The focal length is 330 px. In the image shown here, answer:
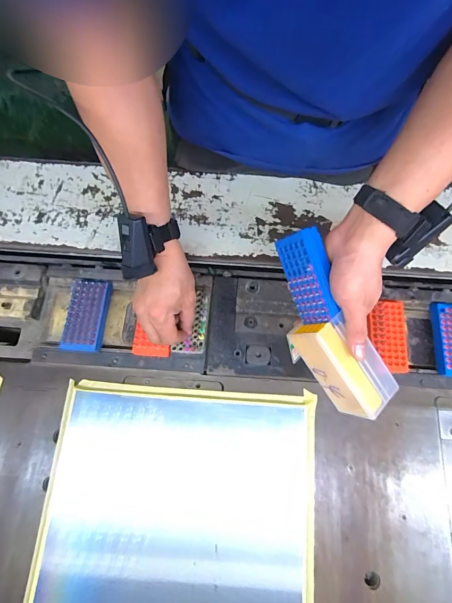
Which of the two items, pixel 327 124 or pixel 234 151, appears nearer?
pixel 327 124

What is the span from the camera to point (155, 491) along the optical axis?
47.0 centimetres

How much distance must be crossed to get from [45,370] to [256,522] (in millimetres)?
375

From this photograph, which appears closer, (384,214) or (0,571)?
(384,214)

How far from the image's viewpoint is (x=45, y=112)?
160.9 centimetres

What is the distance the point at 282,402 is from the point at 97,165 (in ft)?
1.612

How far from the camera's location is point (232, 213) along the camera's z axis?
53.3cm

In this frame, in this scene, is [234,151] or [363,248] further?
[234,151]

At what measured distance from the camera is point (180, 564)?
1.444 ft

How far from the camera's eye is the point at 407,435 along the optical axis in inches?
18.93

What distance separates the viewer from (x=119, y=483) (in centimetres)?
46.8

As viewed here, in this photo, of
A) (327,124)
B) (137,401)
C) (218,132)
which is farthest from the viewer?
(137,401)

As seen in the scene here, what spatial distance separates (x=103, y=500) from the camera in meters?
0.463

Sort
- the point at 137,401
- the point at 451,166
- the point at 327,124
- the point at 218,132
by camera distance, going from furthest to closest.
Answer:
1. the point at 137,401
2. the point at 218,132
3. the point at 327,124
4. the point at 451,166

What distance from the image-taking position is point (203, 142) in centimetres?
46.4

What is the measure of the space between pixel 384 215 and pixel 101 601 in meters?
0.565

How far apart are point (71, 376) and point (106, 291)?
0.451 ft

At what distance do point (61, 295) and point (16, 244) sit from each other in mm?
106

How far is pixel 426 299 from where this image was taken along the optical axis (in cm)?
53.8

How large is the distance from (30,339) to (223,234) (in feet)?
1.189

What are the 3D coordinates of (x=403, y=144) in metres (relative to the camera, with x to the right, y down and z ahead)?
(0.169, -0.149, 0.303)

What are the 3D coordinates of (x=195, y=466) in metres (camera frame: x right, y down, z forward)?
(-0.042, 0.235, 0.482)

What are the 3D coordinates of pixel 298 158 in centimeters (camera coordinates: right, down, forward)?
(9.1, -18.0, 40.7)
